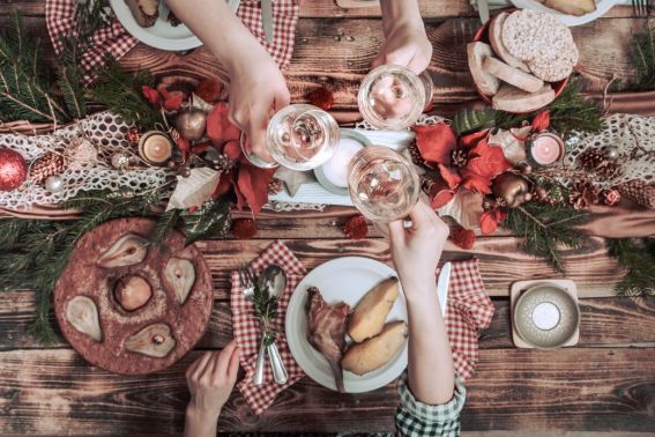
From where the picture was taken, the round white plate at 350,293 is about 1.2 m away.
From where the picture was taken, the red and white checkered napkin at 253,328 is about 1.2 m away.
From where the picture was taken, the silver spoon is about 1.2 m away.
